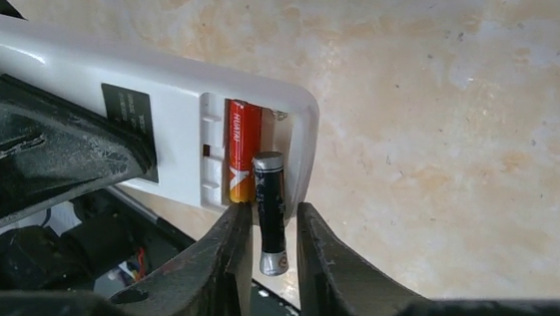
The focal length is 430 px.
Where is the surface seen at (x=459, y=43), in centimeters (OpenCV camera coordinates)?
(9.5, -6.1, 22.5)

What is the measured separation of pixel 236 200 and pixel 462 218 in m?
0.17

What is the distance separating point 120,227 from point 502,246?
385mm

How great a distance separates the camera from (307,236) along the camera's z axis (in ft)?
0.35

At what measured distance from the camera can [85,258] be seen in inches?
17.43

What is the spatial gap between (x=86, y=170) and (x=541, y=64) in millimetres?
209

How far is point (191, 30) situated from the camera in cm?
33.5

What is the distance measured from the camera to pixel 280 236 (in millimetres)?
139

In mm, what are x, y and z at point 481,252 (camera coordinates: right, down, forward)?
(124, 58, 263)

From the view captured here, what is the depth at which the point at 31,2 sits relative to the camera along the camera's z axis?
456mm

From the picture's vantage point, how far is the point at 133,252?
0.49 meters

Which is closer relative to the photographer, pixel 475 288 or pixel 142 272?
pixel 475 288

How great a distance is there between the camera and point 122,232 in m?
0.48

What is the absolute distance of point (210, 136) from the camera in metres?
0.14

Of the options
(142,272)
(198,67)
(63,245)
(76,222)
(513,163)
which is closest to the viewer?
(198,67)

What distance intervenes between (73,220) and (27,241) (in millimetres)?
182

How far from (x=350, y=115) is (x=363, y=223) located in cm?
8.1

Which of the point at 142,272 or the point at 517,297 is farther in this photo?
the point at 142,272

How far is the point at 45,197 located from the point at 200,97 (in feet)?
0.24

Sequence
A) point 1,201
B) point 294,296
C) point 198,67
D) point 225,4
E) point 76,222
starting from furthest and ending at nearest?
point 76,222 → point 294,296 → point 225,4 → point 1,201 → point 198,67

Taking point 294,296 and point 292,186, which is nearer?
point 292,186

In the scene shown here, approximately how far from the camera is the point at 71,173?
149mm

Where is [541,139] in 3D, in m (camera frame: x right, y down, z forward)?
(0.135, -0.010, 0.220)
